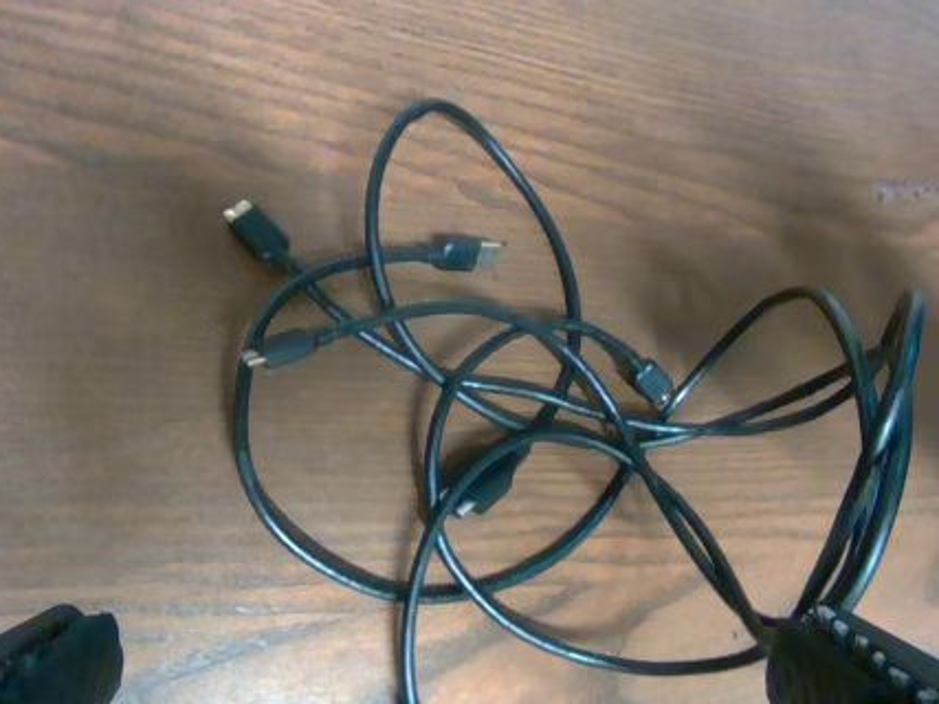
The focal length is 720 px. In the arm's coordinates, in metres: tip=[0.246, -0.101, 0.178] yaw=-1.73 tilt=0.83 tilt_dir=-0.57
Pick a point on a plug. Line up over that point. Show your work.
Plug: pixel (462, 254)
Spot straight below the gripper: (239, 618)
Error right in the picture ≈ 0.081 m
Error up in the picture ≈ 0.158 m
Picture right, in the arm's axes = (cos(yaw), sin(yaw)) = (cos(-1.73), sin(-1.73)) = (-0.159, -0.987)
Picture up, in the arm's axes = (-sin(yaw), cos(yaw)) = (0.987, -0.159)
Move = error right * picture right + error up * picture up = 0.081 * (-0.159, -0.987) + 0.158 * (0.987, -0.159) = (0.143, -0.105) m
New position = tip + move = (0.246, -0.101) + (0.143, -0.105) = (0.389, -0.206) m
Distance to move = sqrt(0.143^2 + (-0.105)^2) = 0.177 m
Lined up before moving (within 0.02 m)? 0.177 >= 0.02, so no
